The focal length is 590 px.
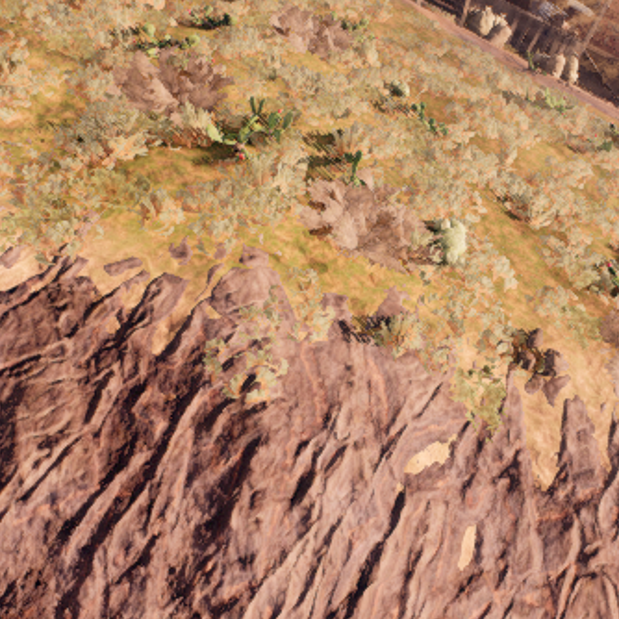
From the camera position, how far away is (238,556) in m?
4.92

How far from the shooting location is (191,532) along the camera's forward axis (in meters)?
4.93

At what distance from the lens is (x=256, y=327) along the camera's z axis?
18.2 ft

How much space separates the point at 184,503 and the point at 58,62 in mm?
5901

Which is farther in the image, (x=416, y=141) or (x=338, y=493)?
(x=416, y=141)

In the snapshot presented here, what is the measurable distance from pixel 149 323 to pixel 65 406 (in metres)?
0.94

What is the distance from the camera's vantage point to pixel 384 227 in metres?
6.35

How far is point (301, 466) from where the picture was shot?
513 centimetres

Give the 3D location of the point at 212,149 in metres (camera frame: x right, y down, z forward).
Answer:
(-1.07, -1.85, 7.14)

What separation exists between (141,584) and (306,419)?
5.91 feet

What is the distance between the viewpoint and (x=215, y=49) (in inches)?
361

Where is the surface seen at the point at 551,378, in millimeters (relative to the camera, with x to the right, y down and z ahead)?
(2534, 728, 5863)

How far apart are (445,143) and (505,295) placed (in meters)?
3.23

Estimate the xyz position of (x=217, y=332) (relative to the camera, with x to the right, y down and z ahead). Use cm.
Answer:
(-78, 22, 554)

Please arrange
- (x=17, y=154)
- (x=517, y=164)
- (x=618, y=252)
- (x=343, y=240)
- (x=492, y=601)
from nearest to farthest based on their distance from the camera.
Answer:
(x=492, y=601) < (x=343, y=240) < (x=17, y=154) < (x=618, y=252) < (x=517, y=164)

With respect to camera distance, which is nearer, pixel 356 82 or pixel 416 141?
pixel 416 141

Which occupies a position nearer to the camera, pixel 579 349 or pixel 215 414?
pixel 215 414

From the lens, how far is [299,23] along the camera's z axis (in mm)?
9827

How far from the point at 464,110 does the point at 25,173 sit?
22.2ft

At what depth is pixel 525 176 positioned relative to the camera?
862cm

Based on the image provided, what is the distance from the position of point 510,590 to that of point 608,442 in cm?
179

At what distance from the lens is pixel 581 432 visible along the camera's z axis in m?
5.57

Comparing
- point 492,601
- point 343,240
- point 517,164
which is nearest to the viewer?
point 492,601
